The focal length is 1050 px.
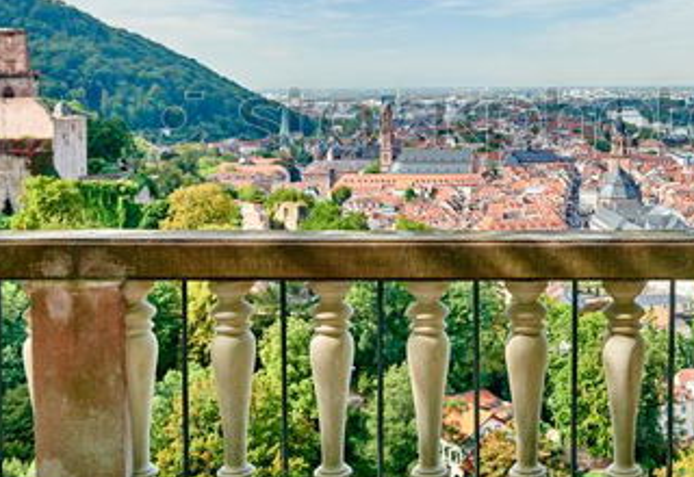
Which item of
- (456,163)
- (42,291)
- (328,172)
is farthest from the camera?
(328,172)

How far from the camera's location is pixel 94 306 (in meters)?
3.60

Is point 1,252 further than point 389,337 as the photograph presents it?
No

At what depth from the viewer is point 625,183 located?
34507mm

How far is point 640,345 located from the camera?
3.52 meters

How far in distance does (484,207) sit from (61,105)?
148ft

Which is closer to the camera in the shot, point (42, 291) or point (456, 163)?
point (42, 291)

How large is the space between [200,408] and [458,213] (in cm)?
2656

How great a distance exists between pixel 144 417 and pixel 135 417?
3 centimetres

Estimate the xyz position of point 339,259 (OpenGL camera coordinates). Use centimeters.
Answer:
(-2, -6, -346)

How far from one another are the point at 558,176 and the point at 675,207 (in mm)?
16771

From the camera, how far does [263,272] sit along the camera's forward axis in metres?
3.49

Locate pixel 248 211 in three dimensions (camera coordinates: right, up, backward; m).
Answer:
(-5.56, 1.62, -61.34)

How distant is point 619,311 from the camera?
3457 mm

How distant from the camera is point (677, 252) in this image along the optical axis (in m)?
3.32

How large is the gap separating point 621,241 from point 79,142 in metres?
78.3

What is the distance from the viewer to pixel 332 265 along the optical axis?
11.4ft

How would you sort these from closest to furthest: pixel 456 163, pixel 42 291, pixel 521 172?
pixel 42 291
pixel 521 172
pixel 456 163

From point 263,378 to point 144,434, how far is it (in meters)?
16.0

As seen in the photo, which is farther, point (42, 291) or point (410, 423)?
point (410, 423)

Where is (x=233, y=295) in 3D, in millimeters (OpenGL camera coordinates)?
(-374, -186, -3623)

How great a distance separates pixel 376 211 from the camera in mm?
53838

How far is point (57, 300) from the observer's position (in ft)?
11.9
